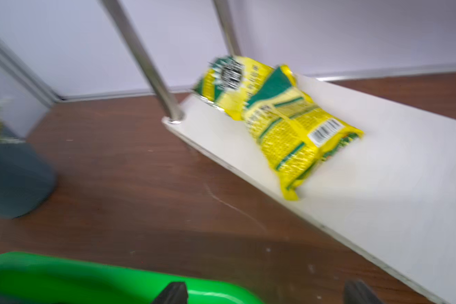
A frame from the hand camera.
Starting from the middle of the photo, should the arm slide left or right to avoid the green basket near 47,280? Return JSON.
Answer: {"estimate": "right"}
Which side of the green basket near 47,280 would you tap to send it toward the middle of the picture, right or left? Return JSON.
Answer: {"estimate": "left"}
